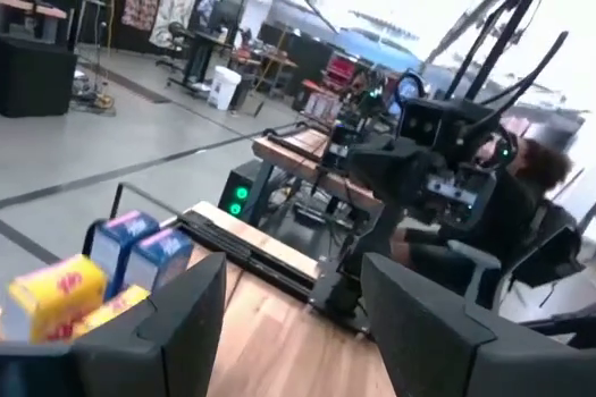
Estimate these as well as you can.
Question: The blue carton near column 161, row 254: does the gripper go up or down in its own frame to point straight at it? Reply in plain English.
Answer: In gripper coordinates, the vertical direction toward the blue carton near column 161, row 254 is down.

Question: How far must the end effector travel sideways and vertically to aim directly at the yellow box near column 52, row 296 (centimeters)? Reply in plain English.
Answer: Adjust 18.7 cm to the left and 11.8 cm down.

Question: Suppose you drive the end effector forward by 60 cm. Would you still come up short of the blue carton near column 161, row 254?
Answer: nope

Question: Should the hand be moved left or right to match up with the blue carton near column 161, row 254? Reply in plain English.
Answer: For the blue carton near column 161, row 254, it's left.

